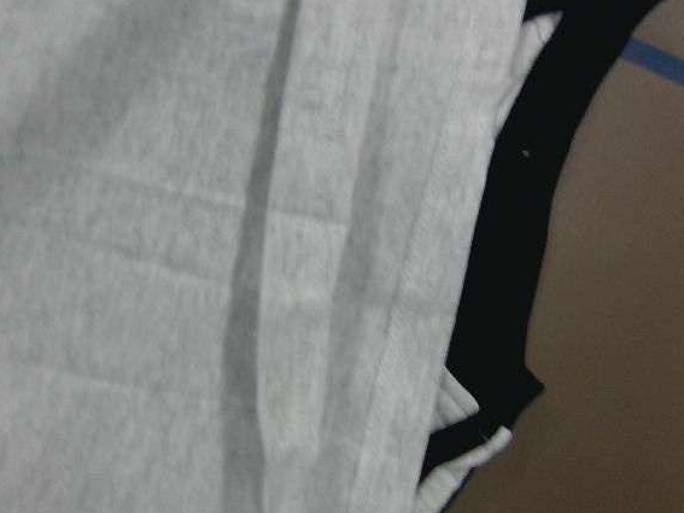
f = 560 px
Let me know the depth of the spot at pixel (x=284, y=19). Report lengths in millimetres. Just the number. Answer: 192
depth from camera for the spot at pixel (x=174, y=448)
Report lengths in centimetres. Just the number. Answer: 18.9
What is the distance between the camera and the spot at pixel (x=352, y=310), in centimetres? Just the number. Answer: 19.9
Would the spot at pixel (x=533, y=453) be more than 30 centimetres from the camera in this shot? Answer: no
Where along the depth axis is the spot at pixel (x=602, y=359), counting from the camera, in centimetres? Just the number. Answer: 22.0
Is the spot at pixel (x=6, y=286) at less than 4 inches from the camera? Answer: no
